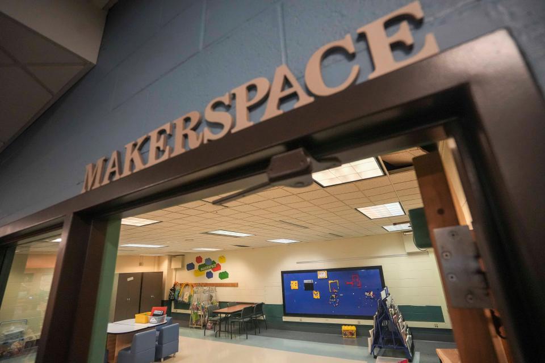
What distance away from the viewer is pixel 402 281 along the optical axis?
24.9ft

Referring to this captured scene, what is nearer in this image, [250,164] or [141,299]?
[250,164]

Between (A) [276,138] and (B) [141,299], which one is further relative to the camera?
(B) [141,299]

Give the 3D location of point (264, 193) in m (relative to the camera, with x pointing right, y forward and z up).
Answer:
(-0.11, 3.49, -0.16)

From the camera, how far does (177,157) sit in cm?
89

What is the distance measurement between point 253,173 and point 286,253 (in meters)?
9.09

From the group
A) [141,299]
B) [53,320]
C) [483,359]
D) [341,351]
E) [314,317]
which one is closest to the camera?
[483,359]

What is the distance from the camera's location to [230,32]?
3.23 feet

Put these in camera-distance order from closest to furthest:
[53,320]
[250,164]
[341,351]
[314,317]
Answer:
[250,164], [53,320], [341,351], [314,317]

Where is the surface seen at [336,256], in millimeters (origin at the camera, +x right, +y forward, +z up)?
(2148, 8633, -2511)

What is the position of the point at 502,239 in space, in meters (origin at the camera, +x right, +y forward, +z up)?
(0.41, 0.46, -0.10)

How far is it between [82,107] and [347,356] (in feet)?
21.3

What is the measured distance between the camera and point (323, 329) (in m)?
7.97

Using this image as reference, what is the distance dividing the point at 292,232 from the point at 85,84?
5685 millimetres

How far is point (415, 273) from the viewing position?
748 cm

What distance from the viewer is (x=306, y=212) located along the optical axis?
15.4 feet

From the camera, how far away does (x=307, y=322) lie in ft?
27.1

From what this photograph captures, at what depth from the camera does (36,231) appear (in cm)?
155

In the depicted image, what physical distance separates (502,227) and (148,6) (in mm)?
1841

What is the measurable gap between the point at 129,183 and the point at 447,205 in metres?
1.07

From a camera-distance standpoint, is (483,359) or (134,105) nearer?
(483,359)

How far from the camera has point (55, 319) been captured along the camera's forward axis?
1.02 meters

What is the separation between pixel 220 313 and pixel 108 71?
8.04 meters
